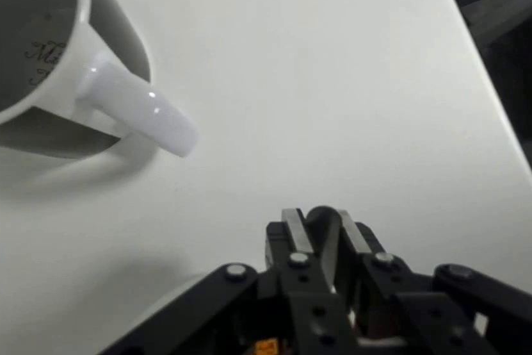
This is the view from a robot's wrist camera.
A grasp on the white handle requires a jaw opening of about 1.7 centimetres.
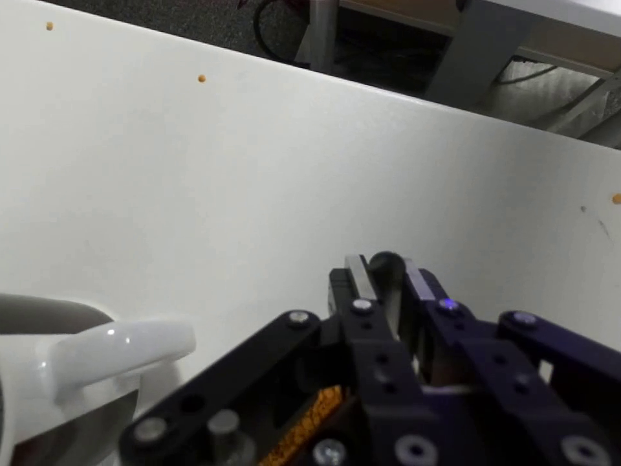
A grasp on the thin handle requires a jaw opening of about 1.8 centimetres.
